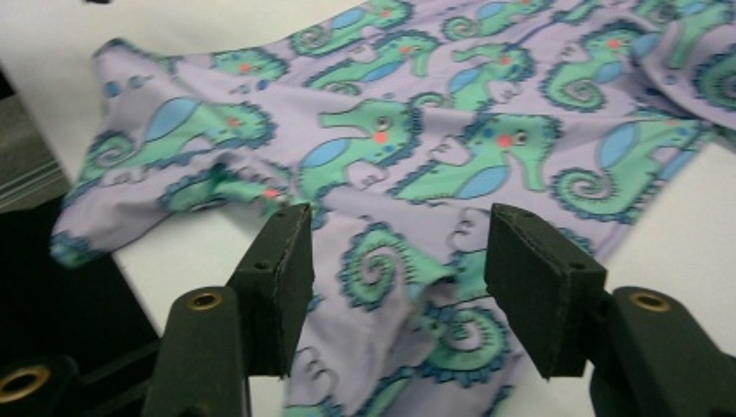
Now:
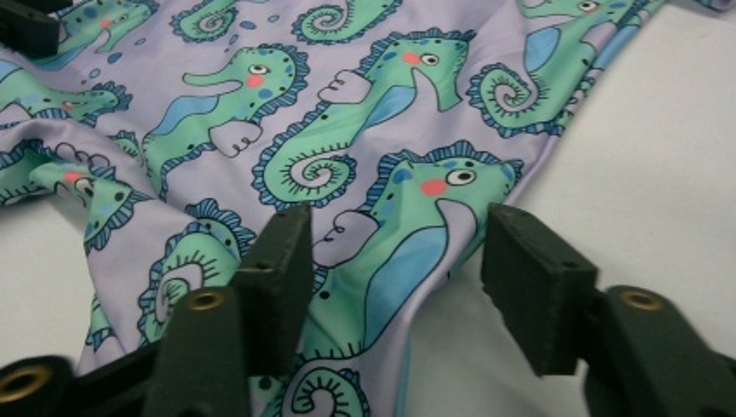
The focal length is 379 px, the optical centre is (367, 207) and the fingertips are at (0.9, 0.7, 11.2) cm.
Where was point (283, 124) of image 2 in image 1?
[403, 172]
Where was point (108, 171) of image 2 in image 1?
[284, 190]
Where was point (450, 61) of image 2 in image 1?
[539, 146]
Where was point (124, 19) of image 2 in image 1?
[261, 70]
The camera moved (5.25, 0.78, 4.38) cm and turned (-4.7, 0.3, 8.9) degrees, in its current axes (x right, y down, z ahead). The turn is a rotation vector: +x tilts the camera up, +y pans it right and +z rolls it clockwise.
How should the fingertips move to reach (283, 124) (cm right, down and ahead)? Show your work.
In image 1: (403, 172)
Lens distortion: small
With the camera's turn undone = (403, 172) rotated by (4.7, -0.3, -8.9) degrees = (393, 135)
Parallax in x = 393 - 283 = 110 px
Pixels from centre = 393 - 367 = 26 px
Depth = (focal length × move right - pixels from centre × move ahead) / parallax = (379 × 5.25 - 26 × 4.38) / 110 = (1989.75 - 113.88) / 110 = 1875.87 / 110 = 17.1 cm
Right of the camera = (x - centre x) × depth / focal length = (283 - 367) × 17.1 / 379 = -3.8 cm
Down from the camera = (y - centre y) × depth / focal length = (124 - 207) × 17.1 / 379 = -3.7 cm
From the fingertips = (right, down, depth) - fingertips = (-3.8, -3.7, 17.1) - (0.9, 0.7, 11.2) = (-4.7, -4.4, 5.9) cm
If I closed now, would that point be between the fingertips? no
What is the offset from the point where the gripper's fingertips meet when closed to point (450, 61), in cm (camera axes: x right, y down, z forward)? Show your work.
In image 1: (539, 146)
Lens distortion: small
With the camera's turn undone = (539, 146) rotated by (4.7, -0.3, -8.9) degrees = (526, 88)
Parallax in x = 526 - 450 = 76 px
Pixels from centre = 526 - 367 = 159 px
Depth = (focal length × move right - pixels from centre × move ahead) / parallax = (379 × 5.25 - 159 × 4.38) / 76 = (1989.75 - 696.42) / 76 = 1293.33 / 76 = 17.0 cm
Right of the camera = (x - centre x) × depth / focal length = (450 - 367) × 17.0 / 379 = 3.7 cm
Down from the camera = (y - centre y) × depth / focal length = (61 - 207) × 17.0 / 379 = -6.5 cm
From the fingertips = (right, down, depth) - fingertips = (3.7, -6.5, 17.0) - (0.9, 0.7, 11.2) = (2.8, -7.2, 5.8) cm
If I closed now, would that point be between the fingertips? no
